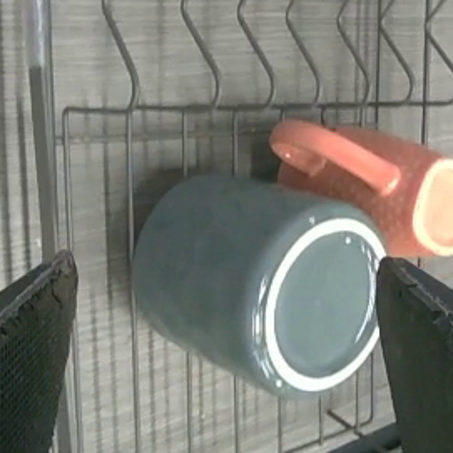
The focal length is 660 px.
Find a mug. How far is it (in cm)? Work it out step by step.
Position in the image: (251, 273)
Edges: (235, 373), (283, 188)
Span in pixels = √((283 − 235)² + (373 − 188)²) = 191 px
Real span ≈ 7.6 cm
Depth = focal length × real span ÷ span in pixels = 660 × 7.6 ÷ 191 = 26.3 cm
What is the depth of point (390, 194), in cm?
29.4
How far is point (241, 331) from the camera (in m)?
0.246
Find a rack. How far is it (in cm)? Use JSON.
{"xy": [203, 14], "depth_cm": 34.1}
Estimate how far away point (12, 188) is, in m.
0.295
